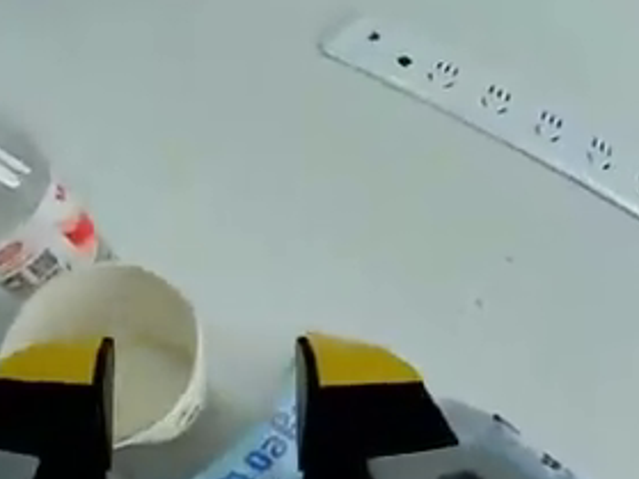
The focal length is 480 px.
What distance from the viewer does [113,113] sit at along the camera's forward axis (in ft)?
0.98

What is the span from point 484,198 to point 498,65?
0.12m

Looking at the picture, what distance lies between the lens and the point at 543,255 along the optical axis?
25.3 cm

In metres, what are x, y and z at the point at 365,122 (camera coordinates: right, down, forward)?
(0.030, -0.071, 0.296)

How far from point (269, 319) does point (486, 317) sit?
0.11 meters

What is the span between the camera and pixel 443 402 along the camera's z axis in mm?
214

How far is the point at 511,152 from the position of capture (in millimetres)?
286

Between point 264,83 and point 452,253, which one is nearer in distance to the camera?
point 452,253

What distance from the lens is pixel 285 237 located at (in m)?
0.26

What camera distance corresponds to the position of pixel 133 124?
0.29 meters

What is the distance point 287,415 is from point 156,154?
179mm

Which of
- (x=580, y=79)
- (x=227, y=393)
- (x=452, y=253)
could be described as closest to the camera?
(x=227, y=393)

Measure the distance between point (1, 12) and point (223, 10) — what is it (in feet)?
0.80

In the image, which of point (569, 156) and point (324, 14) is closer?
point (569, 156)

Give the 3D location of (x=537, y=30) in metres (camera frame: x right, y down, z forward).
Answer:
(0.188, -0.153, 0.343)

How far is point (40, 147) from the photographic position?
28.3 centimetres

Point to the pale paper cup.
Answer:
(127,347)

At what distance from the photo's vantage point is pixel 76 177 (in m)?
0.27
